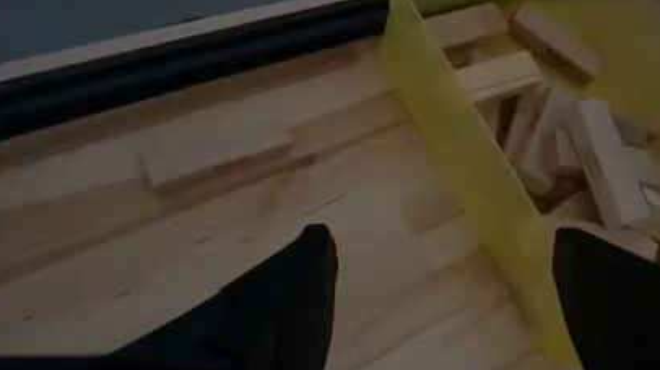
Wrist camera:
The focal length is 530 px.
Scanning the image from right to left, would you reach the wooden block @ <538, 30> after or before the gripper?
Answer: Before.
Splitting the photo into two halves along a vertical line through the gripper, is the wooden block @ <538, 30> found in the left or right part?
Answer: Right.
